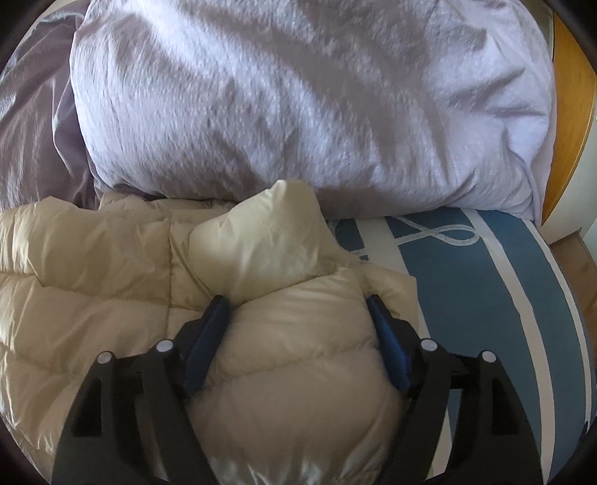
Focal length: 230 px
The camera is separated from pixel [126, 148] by 11.2 cm.
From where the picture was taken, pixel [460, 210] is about 19.5 cm away.
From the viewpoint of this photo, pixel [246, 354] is 7.7 cm away.
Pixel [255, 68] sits 8.5 cm from the camera.
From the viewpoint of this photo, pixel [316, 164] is 12.4 cm away.
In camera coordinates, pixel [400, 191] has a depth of 14.0 cm.
